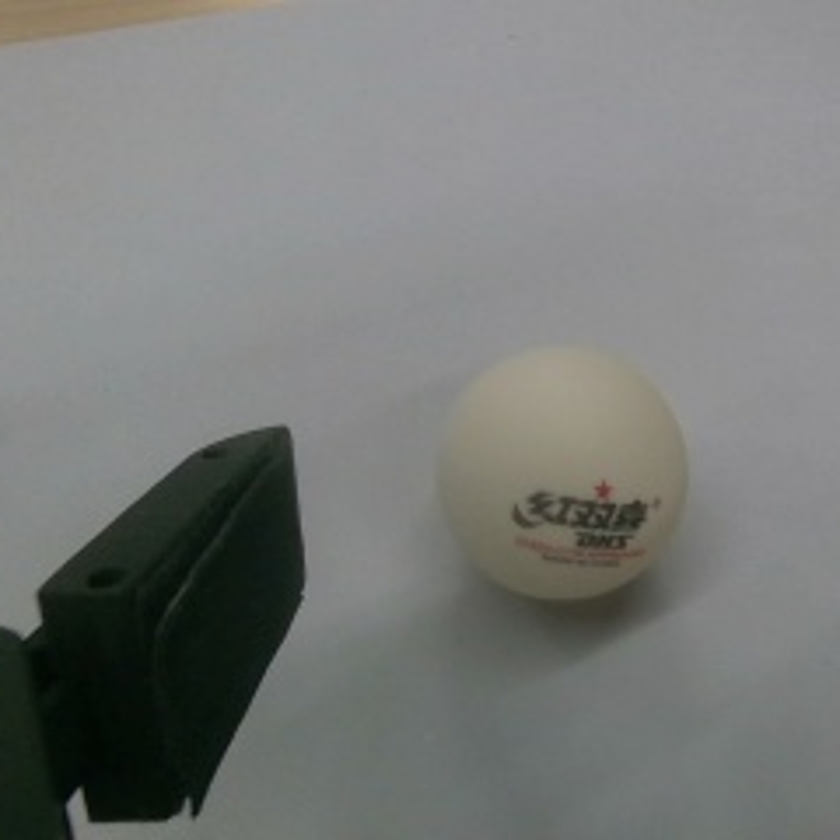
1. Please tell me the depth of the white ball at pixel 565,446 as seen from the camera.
105 millimetres
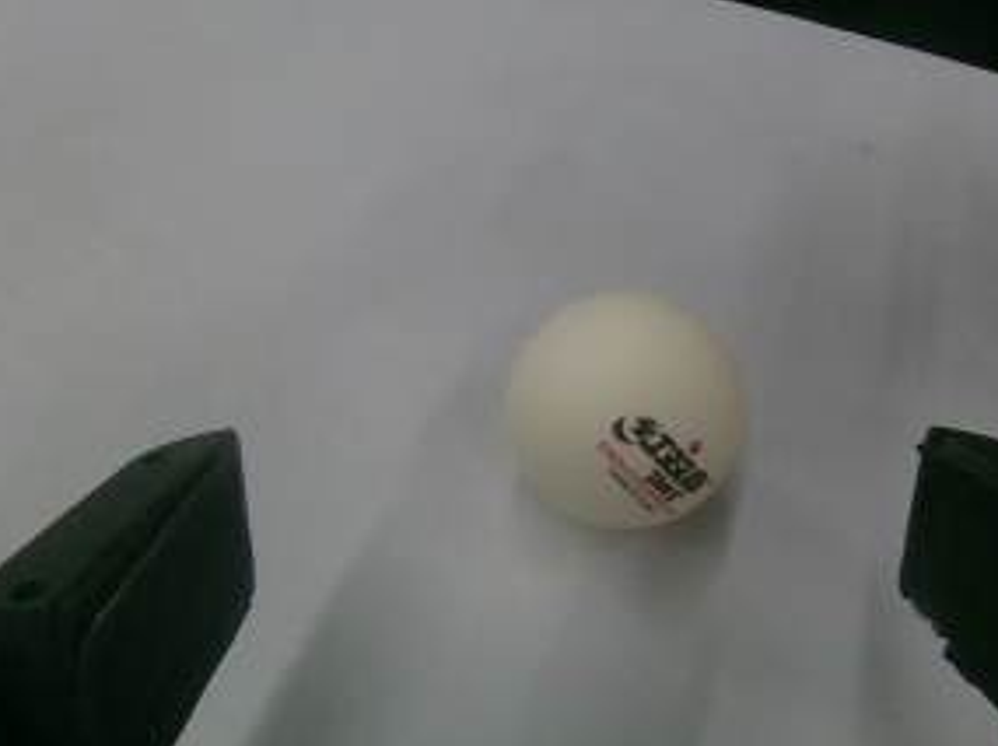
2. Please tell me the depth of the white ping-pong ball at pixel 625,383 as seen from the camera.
112 millimetres
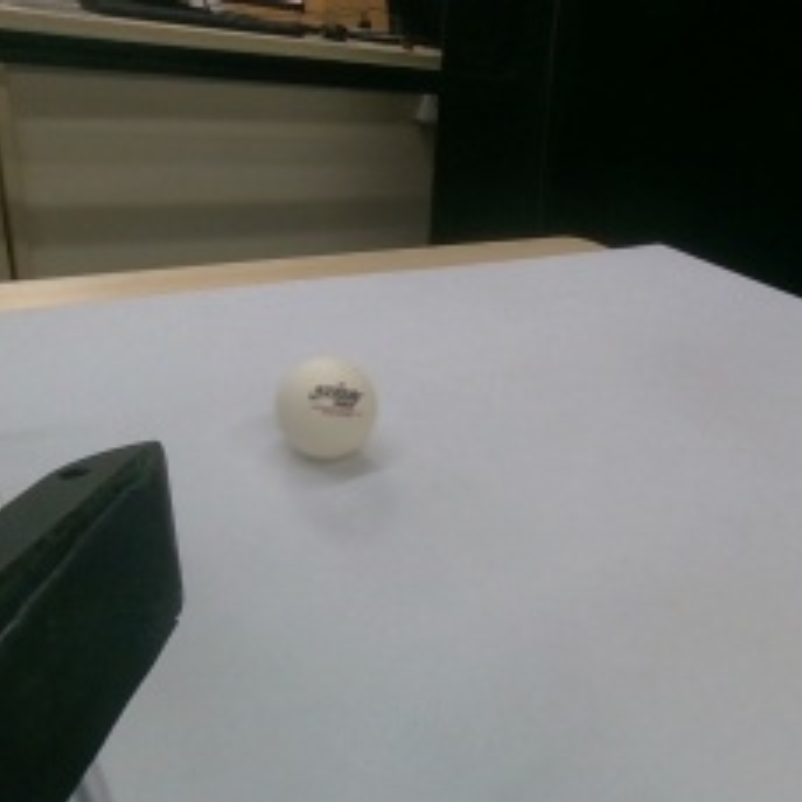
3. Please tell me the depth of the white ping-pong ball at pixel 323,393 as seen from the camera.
282 millimetres
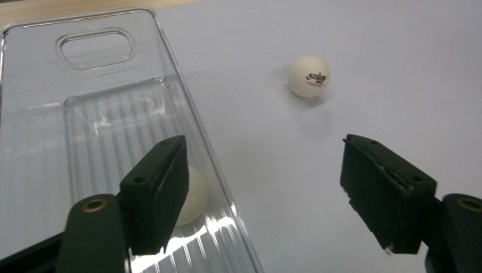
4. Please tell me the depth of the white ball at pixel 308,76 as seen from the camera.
221 millimetres
